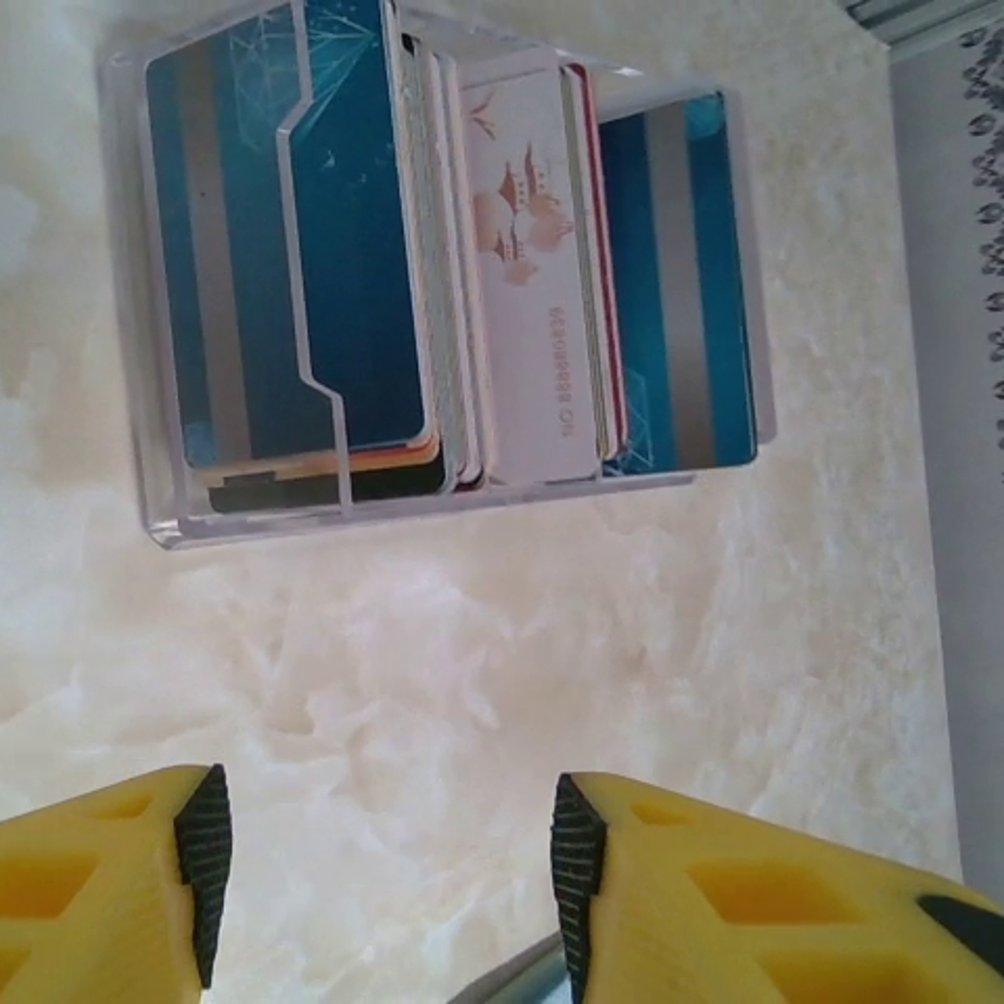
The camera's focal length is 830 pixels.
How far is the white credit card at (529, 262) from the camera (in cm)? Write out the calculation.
Physical span: about 8.9 cm
Opposite edges: (517, 53), (543, 481)
Span in pixels = sqrt((543 - 517)^2 + (481 - 53)^2) = 429 px
Distance = focal length * physical span / span in pixels = 830 * 8.9 / 429 = 17.2 cm
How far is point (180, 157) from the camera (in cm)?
16.6
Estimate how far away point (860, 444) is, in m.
0.476
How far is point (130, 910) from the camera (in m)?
0.062
